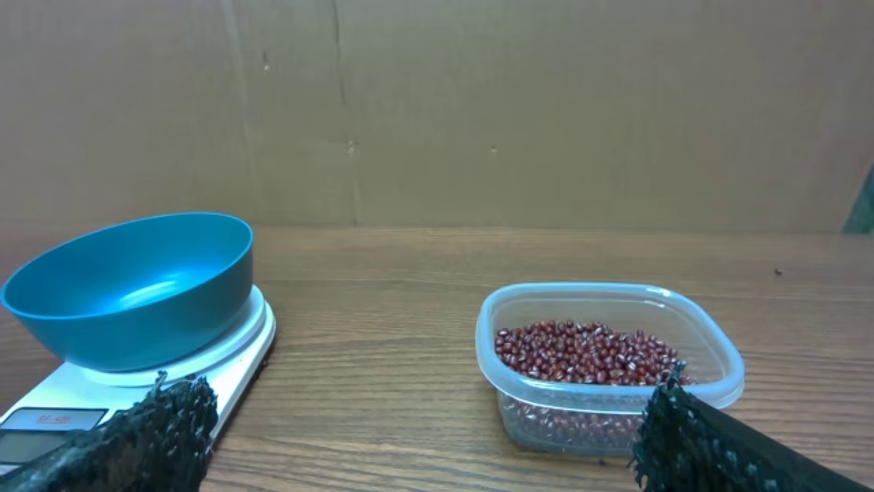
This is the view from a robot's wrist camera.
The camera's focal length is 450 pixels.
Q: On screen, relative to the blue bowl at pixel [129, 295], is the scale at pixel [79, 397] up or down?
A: down
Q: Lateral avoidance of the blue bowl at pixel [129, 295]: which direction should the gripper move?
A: right
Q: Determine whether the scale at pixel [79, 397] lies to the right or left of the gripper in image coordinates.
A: left
